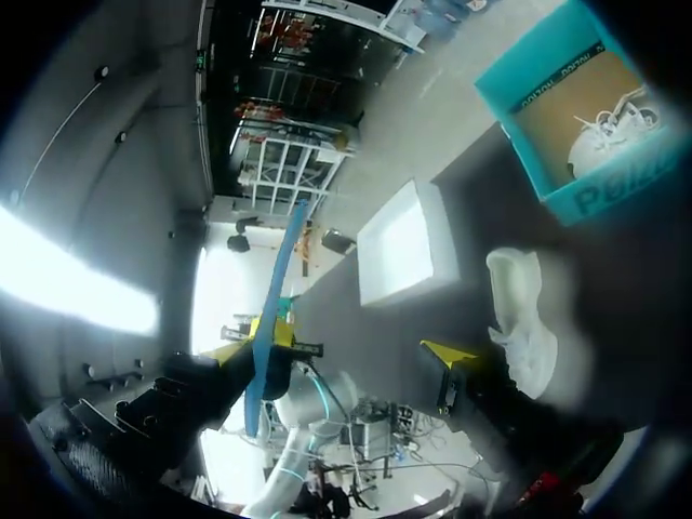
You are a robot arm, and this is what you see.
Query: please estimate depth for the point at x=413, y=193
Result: 1.9ft.
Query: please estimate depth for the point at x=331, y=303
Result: 4.6ft.
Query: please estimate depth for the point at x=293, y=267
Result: 16.2ft.
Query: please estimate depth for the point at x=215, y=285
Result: 14.0ft.
